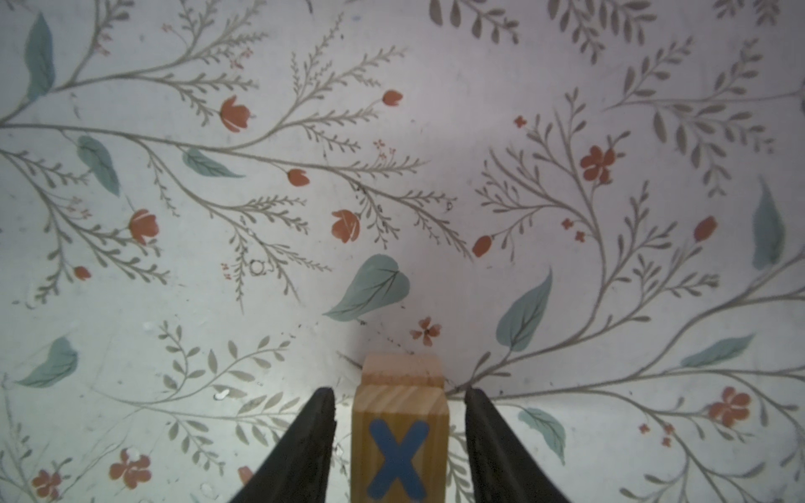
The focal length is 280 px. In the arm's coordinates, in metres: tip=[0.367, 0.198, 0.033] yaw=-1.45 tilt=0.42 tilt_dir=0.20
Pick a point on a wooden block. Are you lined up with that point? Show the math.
Wooden block: pixel (401, 416)
Where the gripper would land: (396, 405)
Gap right in the picture ≈ 0.001 m
Gap up in the picture ≈ 0.004 m
Picture right, in the arm's axes = (cos(yaw), sin(yaw)) = (cos(-1.45), sin(-1.45)) = (0.121, -0.993)
Picture up, in the arm's axes = (-sin(yaw), cos(yaw)) = (0.993, 0.121)
Move = gap right × picture right + gap up × picture up = 0.001 × (0.121, -0.993) + 0.004 × (0.993, 0.121) = (0.004, -0.001) m
New position = tip + move = (0.367, 0.198) + (0.004, -0.001) = (0.371, 0.197) m
Distance to move = √(0.004² + (-0.001)²) = 0.004 m
Lined up (within 0.02 m)? 0.004 < 0.02, so yes
